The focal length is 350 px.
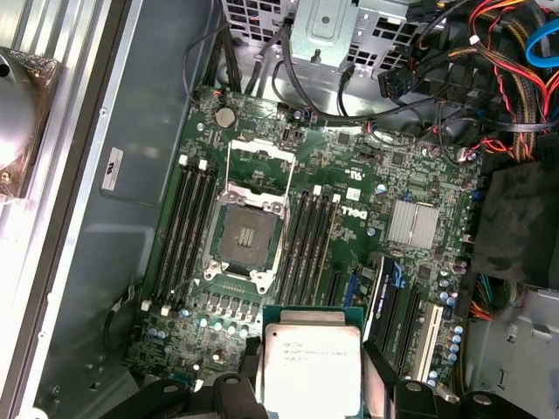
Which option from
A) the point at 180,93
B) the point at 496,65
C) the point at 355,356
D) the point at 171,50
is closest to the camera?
the point at 355,356

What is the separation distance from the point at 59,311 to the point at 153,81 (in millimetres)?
178

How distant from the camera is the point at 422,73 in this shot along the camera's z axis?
277mm

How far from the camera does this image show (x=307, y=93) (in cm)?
37.1

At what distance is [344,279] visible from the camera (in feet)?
1.14

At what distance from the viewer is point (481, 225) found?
0.32 metres

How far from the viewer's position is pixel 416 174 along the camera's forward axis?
1.152 feet

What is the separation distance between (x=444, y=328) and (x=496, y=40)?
260mm

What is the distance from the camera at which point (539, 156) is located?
27.9 centimetres

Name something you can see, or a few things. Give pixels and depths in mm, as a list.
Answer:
- thin silver cpu cover (250,147): 308 mm
- small flat square cpu (310,371): 147 mm
- green circuit board (349,175): 353 mm

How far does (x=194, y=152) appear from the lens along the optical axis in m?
0.36

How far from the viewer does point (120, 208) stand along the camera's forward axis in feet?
0.89

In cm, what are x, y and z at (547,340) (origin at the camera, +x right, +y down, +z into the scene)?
(19.7, 9.1, 25.1)

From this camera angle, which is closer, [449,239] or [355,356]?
[355,356]

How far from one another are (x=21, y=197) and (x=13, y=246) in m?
0.06

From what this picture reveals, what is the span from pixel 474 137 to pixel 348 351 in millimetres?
291

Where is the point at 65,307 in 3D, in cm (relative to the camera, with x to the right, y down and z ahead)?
(-14.2, 6.2, 23.0)

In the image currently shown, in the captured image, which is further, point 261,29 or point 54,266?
point 261,29
